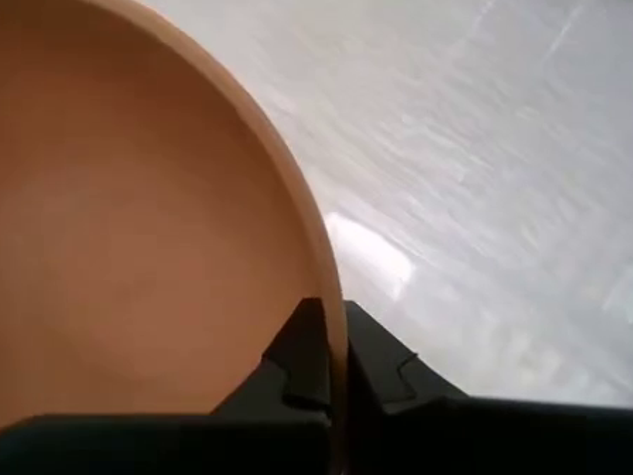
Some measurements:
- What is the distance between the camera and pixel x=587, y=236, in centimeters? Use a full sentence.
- The camera sees pixel x=587, y=236 at a depth of 27.5 cm.
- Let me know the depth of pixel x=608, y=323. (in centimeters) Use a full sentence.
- Pixel x=608, y=323 has a depth from the camera of 26.5 cm.
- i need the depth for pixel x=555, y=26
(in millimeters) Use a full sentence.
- Looking through the camera, pixel x=555, y=26 is about 301 mm away.
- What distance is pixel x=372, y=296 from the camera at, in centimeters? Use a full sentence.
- Measured from the camera, pixel x=372, y=296 is 27.1 cm away.
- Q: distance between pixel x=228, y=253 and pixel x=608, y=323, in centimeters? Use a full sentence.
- Taking depth into account, pixel x=228, y=253 and pixel x=608, y=323 are 23.6 cm apart.
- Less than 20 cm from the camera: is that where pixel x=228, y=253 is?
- Yes.
